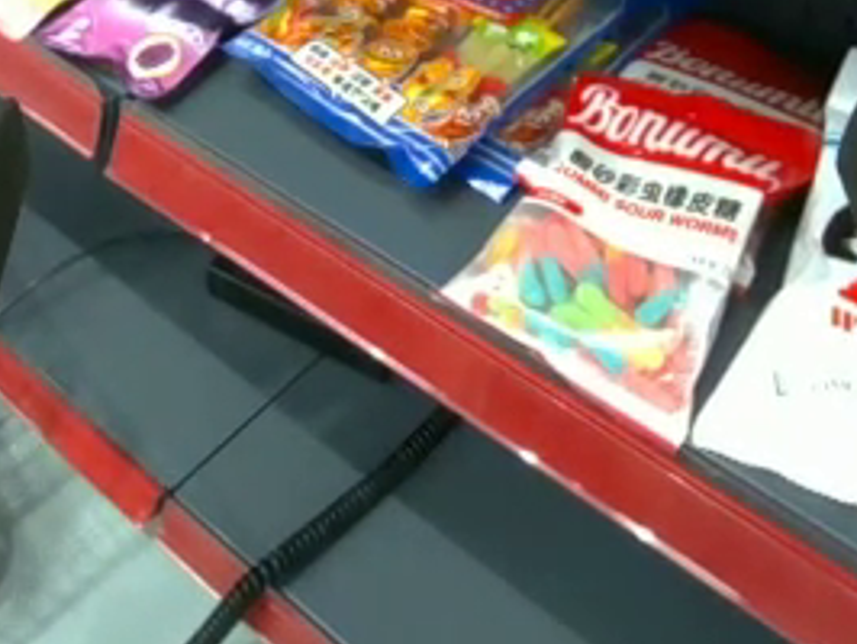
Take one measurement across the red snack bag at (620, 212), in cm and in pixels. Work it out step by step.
Physical size ≈ 11.1 cm
Endpoints: (531, 157), (731, 282)
Size in the image = √((731 − 531)² + (282 − 157)²) = 236 px
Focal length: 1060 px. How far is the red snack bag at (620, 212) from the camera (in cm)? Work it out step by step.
Depth = focal length × physical size / size in the image = 1060 × 11.1 / 236 = 49.9 cm
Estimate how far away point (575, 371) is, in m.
0.455
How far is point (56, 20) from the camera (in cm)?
67.4
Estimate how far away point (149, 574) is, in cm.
90.9
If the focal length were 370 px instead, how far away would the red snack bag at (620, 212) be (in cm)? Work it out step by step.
Depth = focal length × physical size / size in the image = 370 × 11.1 / 236 = 17.4 cm
